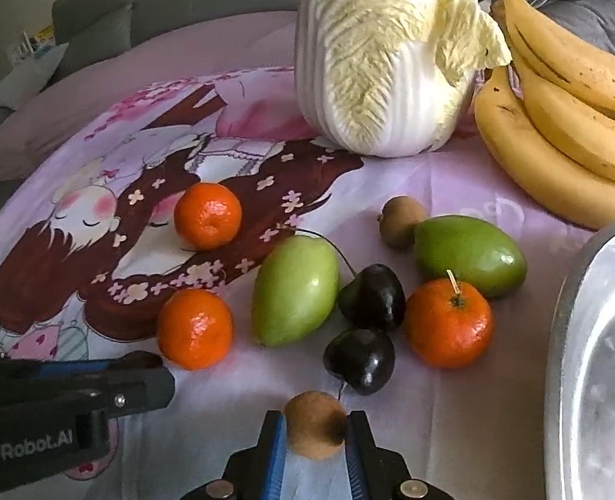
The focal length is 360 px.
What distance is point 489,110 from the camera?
18.4 cm

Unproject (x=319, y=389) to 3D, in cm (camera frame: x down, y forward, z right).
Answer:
(5.8, 14.3, 0.5)

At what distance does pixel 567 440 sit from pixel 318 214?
173 mm

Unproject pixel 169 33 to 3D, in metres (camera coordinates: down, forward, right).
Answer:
(-0.766, 0.999, -0.456)

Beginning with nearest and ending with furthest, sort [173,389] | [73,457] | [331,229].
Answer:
[73,457]
[173,389]
[331,229]

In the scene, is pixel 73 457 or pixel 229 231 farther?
pixel 229 231

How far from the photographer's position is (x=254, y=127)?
0.306 m

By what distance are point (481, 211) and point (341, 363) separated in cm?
12.3

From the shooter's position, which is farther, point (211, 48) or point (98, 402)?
point (211, 48)

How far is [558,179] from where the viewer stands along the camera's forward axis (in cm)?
17.1

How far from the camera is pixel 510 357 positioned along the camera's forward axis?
0.133 metres

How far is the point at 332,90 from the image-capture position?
201mm

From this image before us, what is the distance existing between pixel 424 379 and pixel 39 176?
0.492 m

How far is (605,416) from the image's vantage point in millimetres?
103

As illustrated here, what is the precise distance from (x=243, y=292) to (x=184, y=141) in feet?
0.617

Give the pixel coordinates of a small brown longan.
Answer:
[315, 423]

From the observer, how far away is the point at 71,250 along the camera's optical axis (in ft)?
0.806

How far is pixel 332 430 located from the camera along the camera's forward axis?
114 mm
